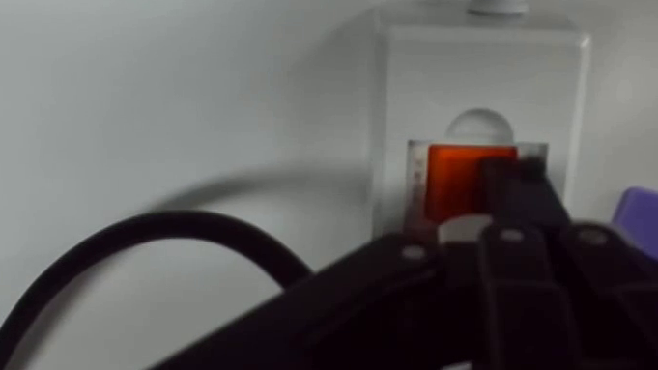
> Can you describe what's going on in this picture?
A dark gripper reaches in from the bottom right toward a pale box-shaped device with a glowing reddish-orange part on its front. A black cable curves across the white surface on the left, and a bit of something purple shows at the right edge. The image is dim and somewhat blurry.
> Point (48, 122) is it farther from camera than the orange switch seen at (453, 183)?
yes
> depth check: point (481, 6) vs point (625, 145), which is farther
point (625, 145)
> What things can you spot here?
A pale box with a reddish-orange part, a black cable, a dark gripper and a purple object
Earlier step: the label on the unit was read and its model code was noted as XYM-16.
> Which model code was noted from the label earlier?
XYM-16
> How far does point (366, 135) lie from the point of view of this shot? (in centimeters)
20.5 cm
> how far between the orange switch seen at (453, 183) and point (48, 122)
(in centimeters)
11.6 cm
